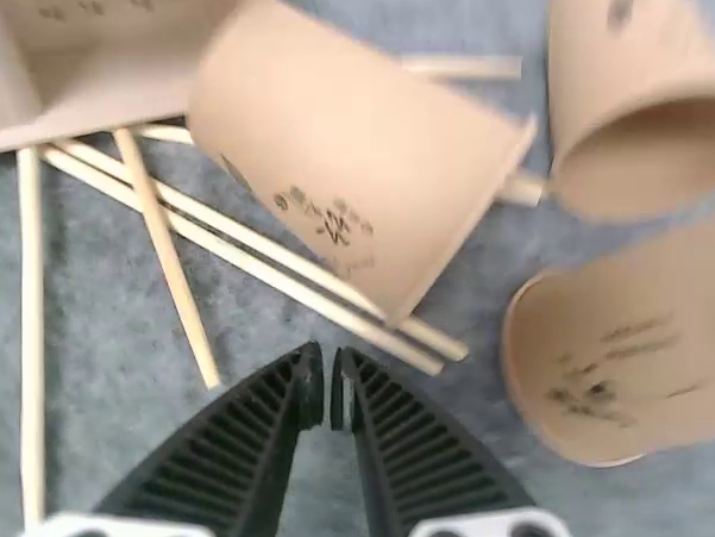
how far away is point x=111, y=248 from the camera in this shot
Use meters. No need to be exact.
About 0.18 m.
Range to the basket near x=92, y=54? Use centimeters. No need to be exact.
About 18 cm.
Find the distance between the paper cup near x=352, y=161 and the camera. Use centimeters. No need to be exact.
About 15 cm.
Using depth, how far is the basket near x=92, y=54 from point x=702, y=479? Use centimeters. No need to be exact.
About 27 cm.
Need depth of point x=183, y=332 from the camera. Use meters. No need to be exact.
About 0.18 m.
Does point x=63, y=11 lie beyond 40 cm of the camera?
No.
